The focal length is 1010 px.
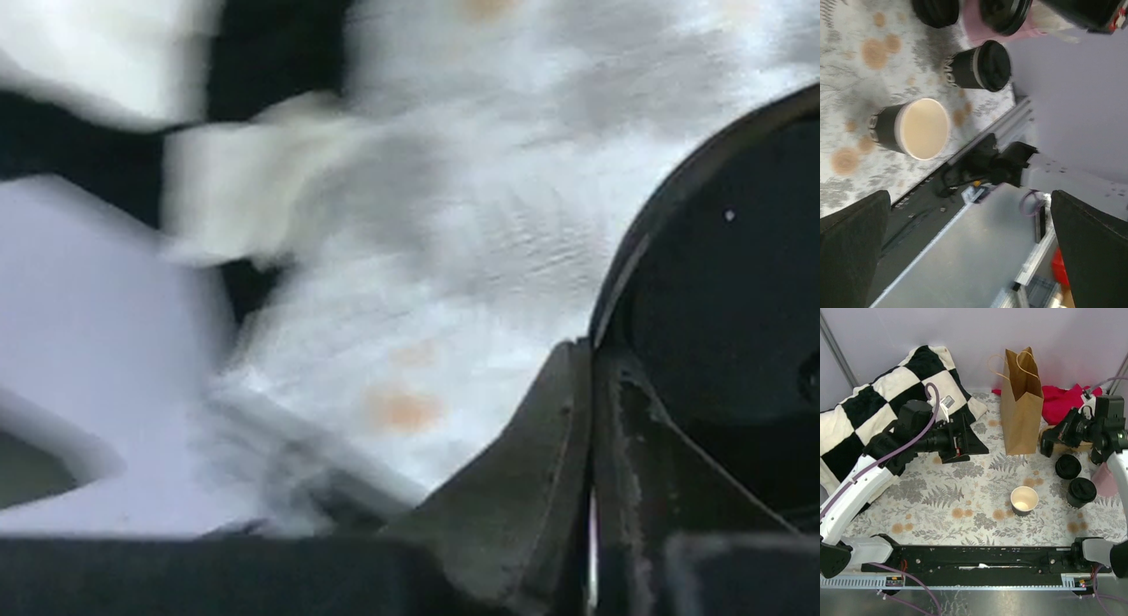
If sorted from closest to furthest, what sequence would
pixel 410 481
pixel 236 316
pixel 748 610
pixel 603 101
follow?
pixel 748 610 < pixel 603 101 < pixel 410 481 < pixel 236 316

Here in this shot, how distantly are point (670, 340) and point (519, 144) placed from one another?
412mm

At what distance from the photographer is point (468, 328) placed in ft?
2.046

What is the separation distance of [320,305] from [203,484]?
321 millimetres

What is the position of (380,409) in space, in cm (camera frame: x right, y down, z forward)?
(-1.7, 7.0, 72.5)

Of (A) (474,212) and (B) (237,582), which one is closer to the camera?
(B) (237,582)

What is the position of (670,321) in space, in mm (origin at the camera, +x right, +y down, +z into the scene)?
(40, 2, 152)

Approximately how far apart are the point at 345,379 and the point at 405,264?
0.424 ft

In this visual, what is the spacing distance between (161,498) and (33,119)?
0.433m

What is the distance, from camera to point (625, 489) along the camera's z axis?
0.087 meters

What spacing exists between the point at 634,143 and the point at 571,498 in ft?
1.366

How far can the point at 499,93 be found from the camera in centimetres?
55.9

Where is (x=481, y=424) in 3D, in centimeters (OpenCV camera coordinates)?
(4.7, 7.1, 63.0)

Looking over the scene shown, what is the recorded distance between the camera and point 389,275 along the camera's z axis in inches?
26.99

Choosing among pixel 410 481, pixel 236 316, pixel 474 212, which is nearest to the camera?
pixel 474 212

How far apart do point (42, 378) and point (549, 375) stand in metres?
0.851

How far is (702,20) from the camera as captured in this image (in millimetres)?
432

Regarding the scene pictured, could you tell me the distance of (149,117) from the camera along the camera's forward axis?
655 millimetres

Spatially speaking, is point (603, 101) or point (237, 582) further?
point (603, 101)

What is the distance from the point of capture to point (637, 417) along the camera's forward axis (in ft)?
0.345

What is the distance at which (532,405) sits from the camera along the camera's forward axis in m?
0.113

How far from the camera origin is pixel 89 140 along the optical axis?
678mm

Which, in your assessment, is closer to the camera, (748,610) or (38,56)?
(748,610)
